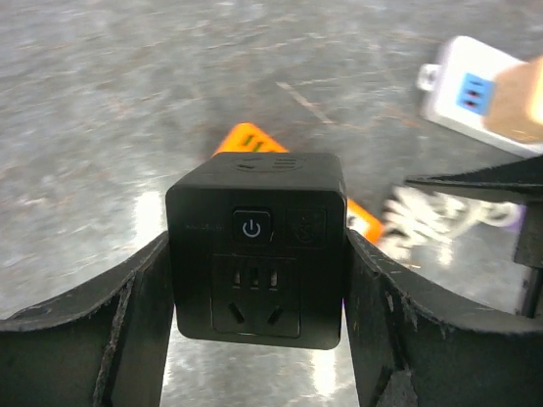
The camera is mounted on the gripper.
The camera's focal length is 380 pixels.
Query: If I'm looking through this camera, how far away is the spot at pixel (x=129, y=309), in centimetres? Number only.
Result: 9.2
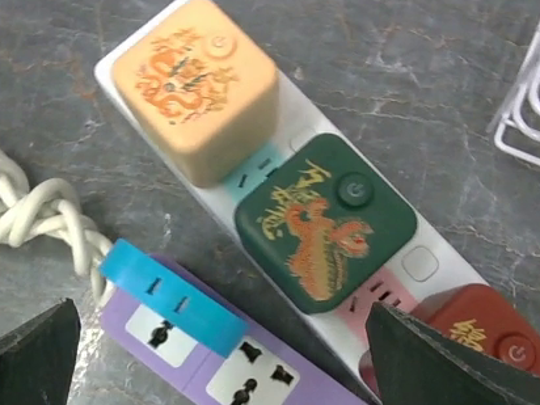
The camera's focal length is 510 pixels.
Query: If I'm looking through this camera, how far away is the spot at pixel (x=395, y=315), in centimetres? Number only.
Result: 13.1
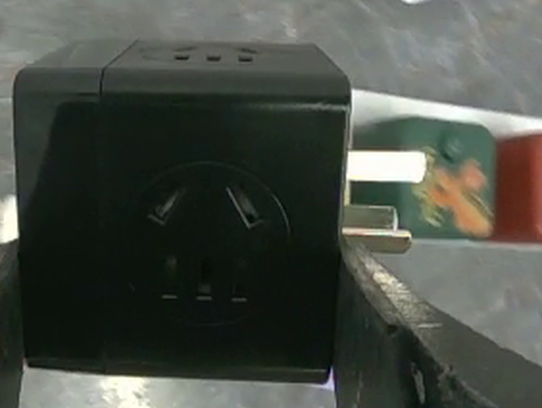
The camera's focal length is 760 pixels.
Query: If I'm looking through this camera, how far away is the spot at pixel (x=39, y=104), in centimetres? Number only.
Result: 12.4
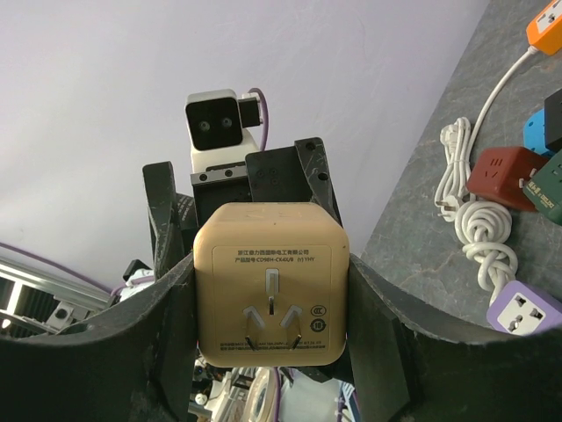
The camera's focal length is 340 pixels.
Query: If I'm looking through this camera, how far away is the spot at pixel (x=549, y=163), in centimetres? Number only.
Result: 30.6
